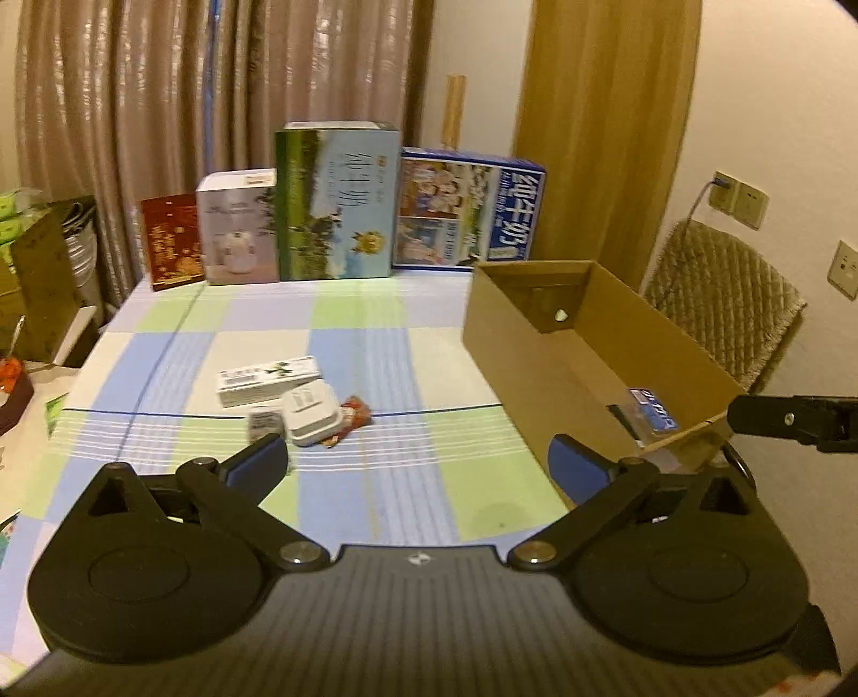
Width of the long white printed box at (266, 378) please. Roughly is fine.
Roughly 0.04 m.

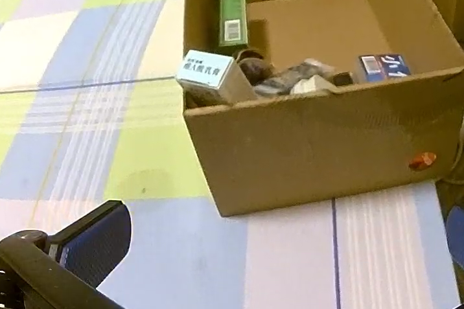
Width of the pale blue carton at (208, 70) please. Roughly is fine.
Roughly 0.03 m.

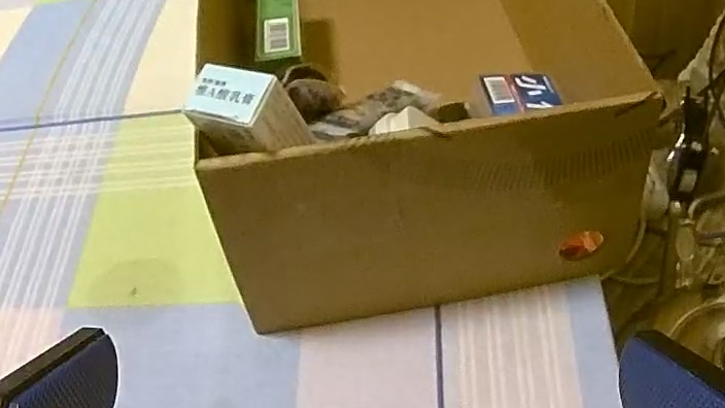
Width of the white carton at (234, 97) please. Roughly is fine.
Roughly 0.05 m.

